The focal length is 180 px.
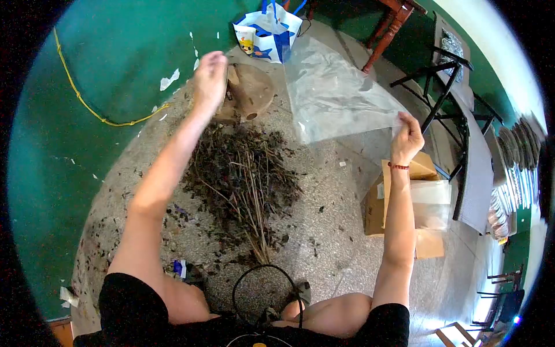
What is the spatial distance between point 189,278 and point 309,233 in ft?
1.55

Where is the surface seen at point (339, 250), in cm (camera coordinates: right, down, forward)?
(22.8, 27.6, 63.2)

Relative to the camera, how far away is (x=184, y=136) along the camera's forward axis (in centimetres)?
24.8

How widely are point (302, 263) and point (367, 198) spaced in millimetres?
377

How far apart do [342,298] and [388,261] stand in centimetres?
11.9

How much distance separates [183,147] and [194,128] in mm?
36

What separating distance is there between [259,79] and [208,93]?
0.62 m

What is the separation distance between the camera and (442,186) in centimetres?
45.6

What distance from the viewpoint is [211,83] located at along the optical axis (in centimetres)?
24.3

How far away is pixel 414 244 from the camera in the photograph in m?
0.27

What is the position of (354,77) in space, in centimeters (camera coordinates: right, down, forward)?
(18.2, -25.4, 36.1)

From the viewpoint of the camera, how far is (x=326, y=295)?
22.29 inches

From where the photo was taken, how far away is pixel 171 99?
0.70 meters

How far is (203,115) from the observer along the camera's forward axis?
0.25 m

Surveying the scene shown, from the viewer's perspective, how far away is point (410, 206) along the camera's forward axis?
0.29m

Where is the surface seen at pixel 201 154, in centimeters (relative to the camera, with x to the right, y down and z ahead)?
(-26.5, -8.4, 54.9)

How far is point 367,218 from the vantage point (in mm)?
675
